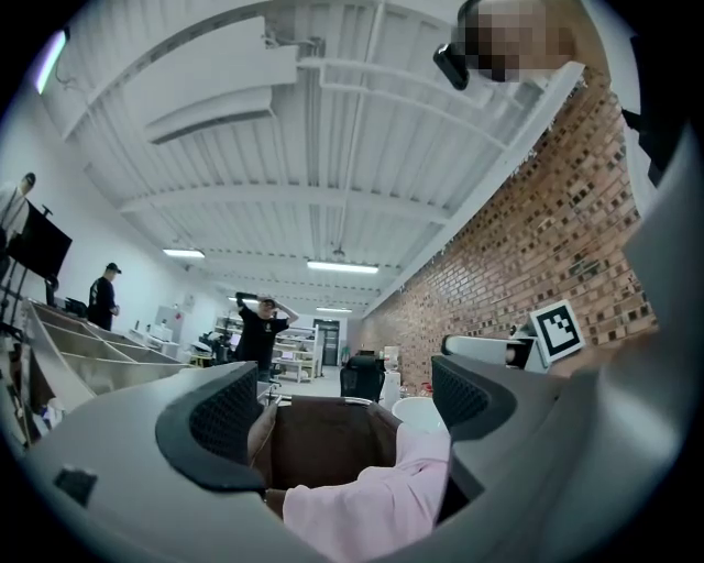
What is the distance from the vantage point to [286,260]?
10.751 ft

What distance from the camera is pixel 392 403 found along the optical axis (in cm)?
221.2

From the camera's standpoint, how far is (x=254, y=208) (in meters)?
2.076

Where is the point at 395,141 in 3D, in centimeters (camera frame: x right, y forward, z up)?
(42.2, 125.6, 127.6)

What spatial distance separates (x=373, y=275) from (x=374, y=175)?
97.46 inches

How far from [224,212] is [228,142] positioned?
1.203 meters

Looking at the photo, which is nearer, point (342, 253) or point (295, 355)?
point (342, 253)

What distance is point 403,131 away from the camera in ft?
3.794

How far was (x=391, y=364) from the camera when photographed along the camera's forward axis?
8.612 feet

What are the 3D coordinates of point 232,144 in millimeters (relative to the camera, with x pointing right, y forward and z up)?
(-1215, 1216, 1385)

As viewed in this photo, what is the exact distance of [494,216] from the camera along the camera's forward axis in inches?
45.87

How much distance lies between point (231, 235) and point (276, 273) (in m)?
1.532

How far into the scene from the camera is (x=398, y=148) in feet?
4.340

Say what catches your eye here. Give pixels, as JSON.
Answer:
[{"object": "pink cloth", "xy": [374, 512]}]

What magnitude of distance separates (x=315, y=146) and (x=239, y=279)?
4545 mm

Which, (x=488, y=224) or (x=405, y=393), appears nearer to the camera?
(x=488, y=224)

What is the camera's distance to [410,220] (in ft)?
7.196

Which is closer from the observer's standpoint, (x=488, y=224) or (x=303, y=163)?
(x=488, y=224)
